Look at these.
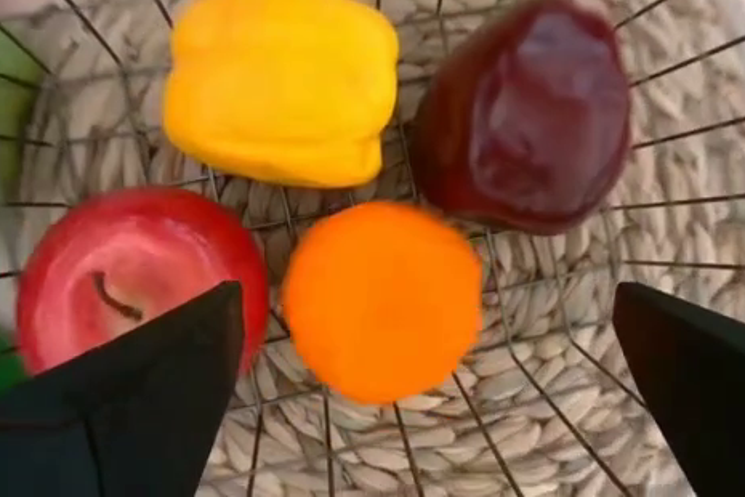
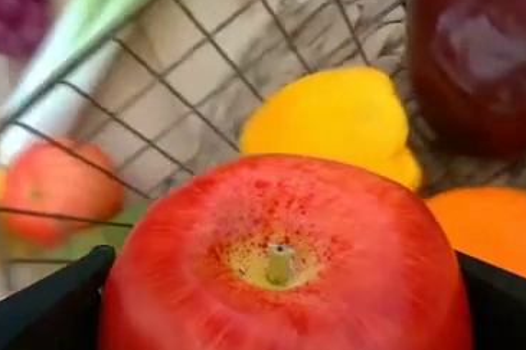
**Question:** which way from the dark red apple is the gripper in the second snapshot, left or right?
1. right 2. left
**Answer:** 2

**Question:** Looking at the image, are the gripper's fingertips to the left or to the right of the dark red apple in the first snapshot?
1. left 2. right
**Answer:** 1

